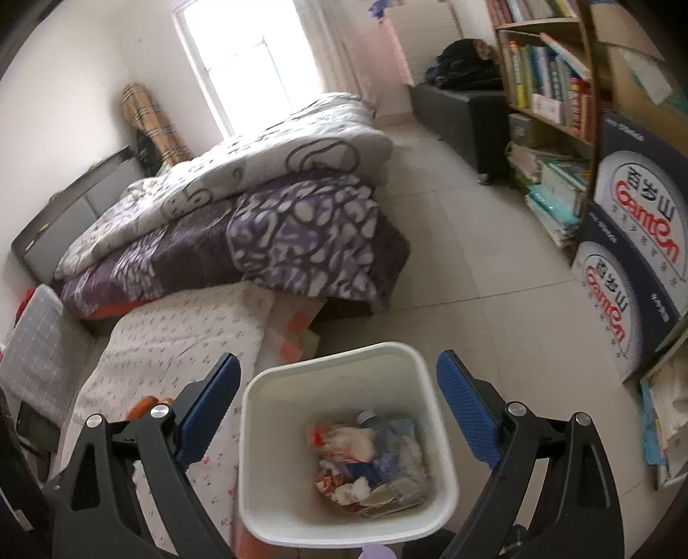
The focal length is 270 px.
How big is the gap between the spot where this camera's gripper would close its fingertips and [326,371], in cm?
20.7

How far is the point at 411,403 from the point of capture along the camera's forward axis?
1.266ft

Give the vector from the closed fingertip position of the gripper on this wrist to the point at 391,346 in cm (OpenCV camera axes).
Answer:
(6.0, 3.5, 16.9)

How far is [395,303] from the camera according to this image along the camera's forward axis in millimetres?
681

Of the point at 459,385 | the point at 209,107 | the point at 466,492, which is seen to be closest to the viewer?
the point at 459,385

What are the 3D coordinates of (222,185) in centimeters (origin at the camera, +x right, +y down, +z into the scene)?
(-28.0, -24.0, 56.3)

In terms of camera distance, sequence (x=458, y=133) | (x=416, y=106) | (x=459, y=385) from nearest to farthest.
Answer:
1. (x=459, y=385)
2. (x=458, y=133)
3. (x=416, y=106)

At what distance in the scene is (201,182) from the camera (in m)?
0.579

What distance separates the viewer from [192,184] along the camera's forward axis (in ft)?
1.939

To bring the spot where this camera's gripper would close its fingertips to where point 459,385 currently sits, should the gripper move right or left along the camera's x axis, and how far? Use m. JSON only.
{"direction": "right", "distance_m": 0.046}

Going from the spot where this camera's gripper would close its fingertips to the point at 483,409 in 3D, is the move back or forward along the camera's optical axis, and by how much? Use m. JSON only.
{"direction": "back", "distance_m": 0.057}

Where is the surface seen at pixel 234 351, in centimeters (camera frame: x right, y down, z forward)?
(-15.4, 9.8, 36.4)

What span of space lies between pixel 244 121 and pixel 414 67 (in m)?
1.710

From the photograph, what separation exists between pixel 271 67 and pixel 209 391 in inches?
106.10

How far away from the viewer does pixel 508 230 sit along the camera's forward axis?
0.738 meters

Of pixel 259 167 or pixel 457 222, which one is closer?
pixel 259 167

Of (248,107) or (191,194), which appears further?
(248,107)

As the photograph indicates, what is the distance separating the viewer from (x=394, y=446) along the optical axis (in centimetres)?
37.3

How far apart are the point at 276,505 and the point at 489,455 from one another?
0.314m

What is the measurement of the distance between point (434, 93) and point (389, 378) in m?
1.394

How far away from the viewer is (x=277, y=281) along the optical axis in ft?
1.656

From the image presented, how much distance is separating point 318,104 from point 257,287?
1247 millimetres

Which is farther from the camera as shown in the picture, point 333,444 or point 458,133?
point 458,133

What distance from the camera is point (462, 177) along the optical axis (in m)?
1.052

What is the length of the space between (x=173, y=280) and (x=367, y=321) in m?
0.498

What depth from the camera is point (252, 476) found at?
23.6 cm

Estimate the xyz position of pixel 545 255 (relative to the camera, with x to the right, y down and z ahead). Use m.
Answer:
(0.623, -0.089, 0.617)
